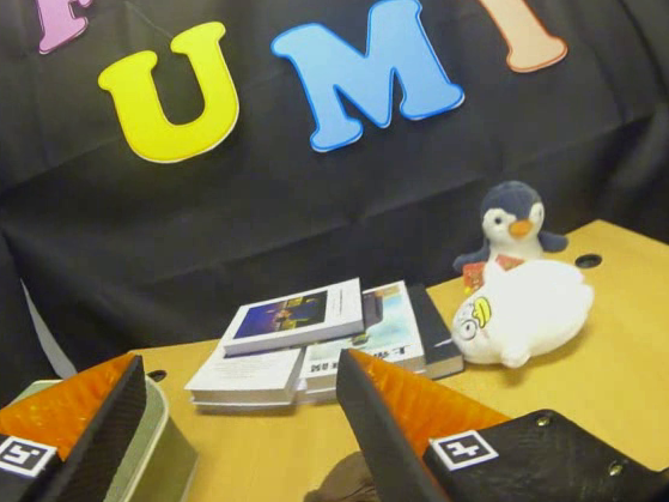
depth of the spot at pixel column 56, row 277: 35.4 inches
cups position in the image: Not visible
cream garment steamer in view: Nope
